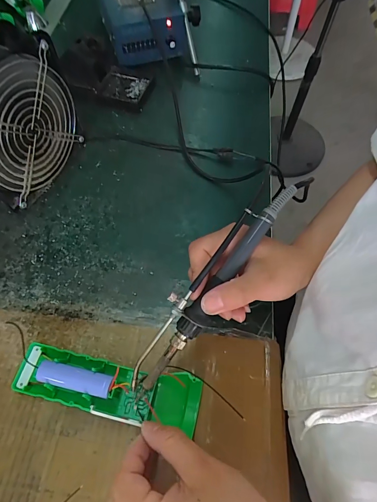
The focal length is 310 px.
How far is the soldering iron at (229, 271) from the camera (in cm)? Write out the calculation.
Edges: (295, 183), (139, 392)
Real span parallel to the image plane ≈ 20.6 cm
Span in pixels = √((295 - 139)² + (392 - 183)²) = 261 px
Distance from the camera = focal length · real span / span in pixels = 310 · 20.6 / 261 = 24.5 cm
